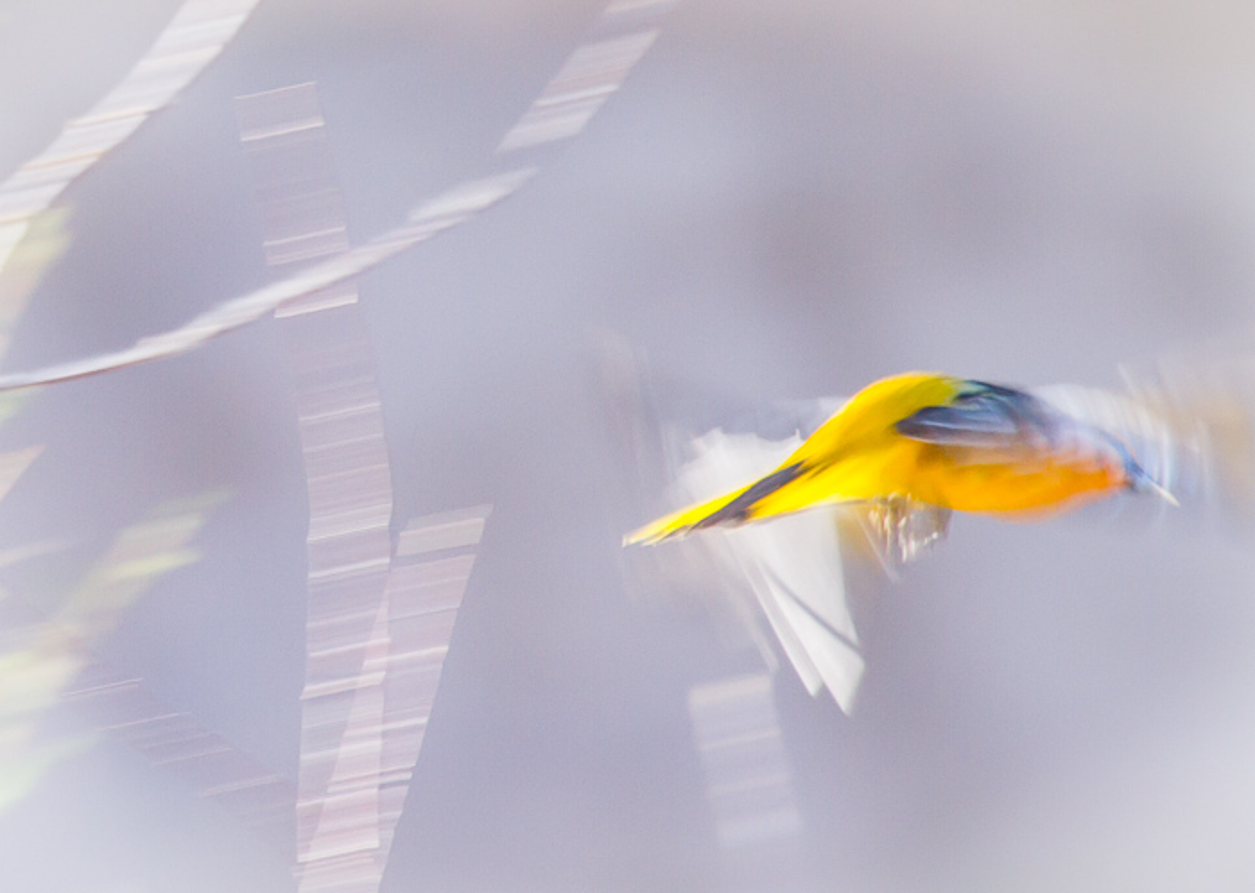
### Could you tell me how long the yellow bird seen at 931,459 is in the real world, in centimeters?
It's 12.8 cm long.

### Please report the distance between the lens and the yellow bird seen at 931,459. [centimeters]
The camera is 29.4 cm from the yellow bird seen at 931,459.

